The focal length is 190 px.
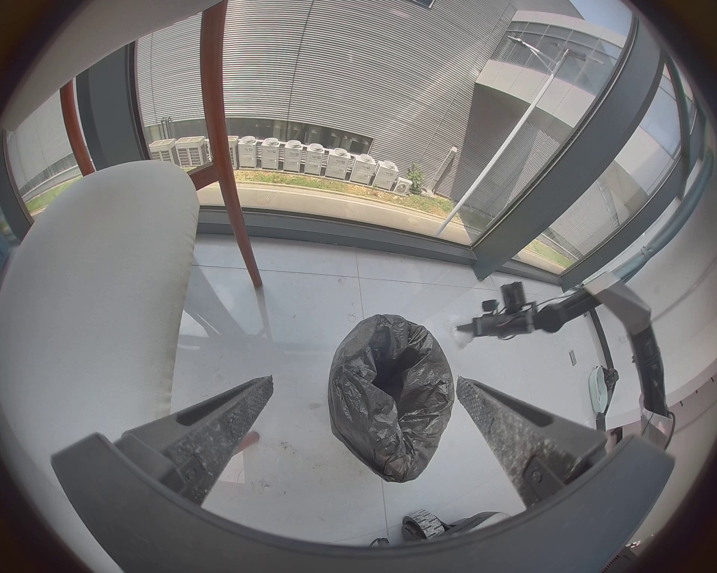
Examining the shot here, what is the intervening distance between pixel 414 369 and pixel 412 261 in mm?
569

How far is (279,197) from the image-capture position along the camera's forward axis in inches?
23.62

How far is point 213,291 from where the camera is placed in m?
0.487

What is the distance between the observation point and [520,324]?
34.9 centimetres

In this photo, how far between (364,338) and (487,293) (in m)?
0.871

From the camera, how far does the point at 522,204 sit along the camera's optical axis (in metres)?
0.640

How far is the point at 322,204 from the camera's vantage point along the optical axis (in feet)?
2.148

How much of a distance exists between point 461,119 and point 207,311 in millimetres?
914

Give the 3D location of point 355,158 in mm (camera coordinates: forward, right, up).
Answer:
(522, -9, 387)

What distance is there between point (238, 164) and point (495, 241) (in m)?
1.075

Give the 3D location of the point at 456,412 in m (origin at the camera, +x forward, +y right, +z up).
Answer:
(0.523, 0.317, -0.410)

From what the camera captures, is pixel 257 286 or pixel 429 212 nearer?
pixel 257 286

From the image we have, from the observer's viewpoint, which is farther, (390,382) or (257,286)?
(257,286)

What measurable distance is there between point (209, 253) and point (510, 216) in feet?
3.915

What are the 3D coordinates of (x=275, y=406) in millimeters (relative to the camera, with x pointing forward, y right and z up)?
(405, -202, -292)

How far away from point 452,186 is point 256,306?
78.0 centimetres

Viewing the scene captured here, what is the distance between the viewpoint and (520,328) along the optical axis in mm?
349

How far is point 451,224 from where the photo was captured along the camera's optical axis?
2.624 ft

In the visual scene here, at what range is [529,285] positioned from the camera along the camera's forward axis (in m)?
1.116

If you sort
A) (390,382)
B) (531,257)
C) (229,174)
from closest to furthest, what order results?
(229,174)
(390,382)
(531,257)

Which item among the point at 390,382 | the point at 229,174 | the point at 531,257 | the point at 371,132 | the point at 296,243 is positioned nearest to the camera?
the point at 229,174

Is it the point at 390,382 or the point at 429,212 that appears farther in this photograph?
the point at 429,212

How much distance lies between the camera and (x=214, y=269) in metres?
0.518
